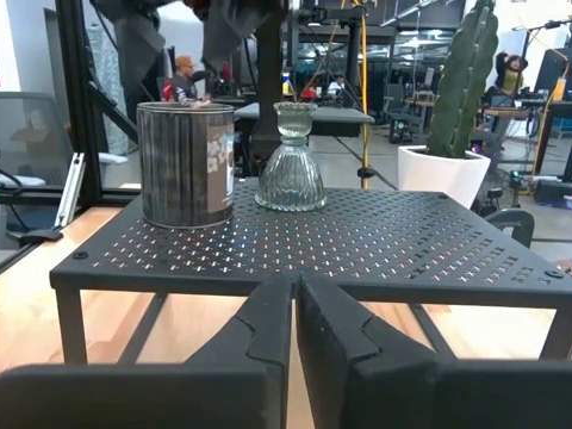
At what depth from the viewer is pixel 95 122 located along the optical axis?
27.92 inches

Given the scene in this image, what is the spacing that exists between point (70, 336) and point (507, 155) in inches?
222.62

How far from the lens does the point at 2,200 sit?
2.455ft

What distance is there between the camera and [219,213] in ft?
1.04

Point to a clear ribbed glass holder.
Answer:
(290,161)

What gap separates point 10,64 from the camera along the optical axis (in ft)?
15.54

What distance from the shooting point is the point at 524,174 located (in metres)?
4.37

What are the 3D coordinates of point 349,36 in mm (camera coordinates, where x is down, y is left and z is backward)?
(-682, -241, -1501)

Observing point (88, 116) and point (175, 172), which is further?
point (88, 116)

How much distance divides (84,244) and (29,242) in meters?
0.42

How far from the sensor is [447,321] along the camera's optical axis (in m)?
0.45

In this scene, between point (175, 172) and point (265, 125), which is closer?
point (175, 172)

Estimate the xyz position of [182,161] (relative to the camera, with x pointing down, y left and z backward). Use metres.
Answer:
(-0.040, 0.078, -0.288)

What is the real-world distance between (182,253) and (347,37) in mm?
1513

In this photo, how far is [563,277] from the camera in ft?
0.83

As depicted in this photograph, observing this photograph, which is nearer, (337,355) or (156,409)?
(156,409)

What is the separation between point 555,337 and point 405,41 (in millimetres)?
5361

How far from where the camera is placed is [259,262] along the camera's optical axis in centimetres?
24.9
